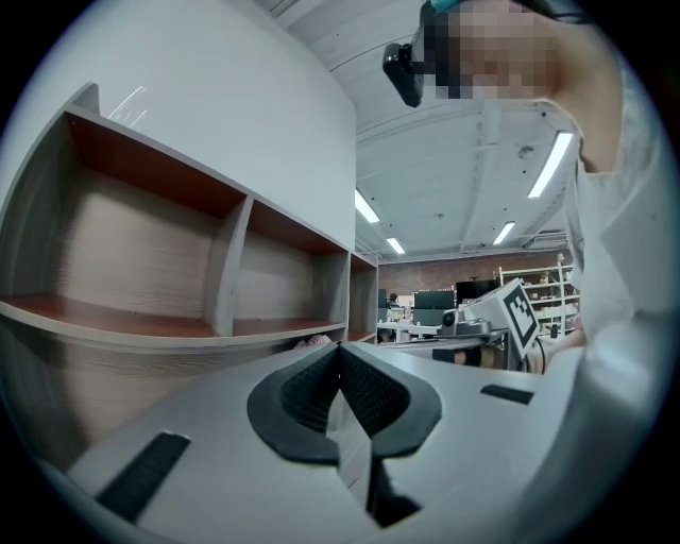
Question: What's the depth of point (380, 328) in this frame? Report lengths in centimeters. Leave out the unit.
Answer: 290.4

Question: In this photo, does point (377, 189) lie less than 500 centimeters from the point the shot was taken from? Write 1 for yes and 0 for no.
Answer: 1

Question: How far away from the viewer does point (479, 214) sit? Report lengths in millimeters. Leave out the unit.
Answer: 2642

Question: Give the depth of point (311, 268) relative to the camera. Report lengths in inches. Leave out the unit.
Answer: 20.6

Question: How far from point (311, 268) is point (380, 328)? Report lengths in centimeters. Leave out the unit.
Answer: 280.3

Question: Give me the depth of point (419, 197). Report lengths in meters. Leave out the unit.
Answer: 2.521

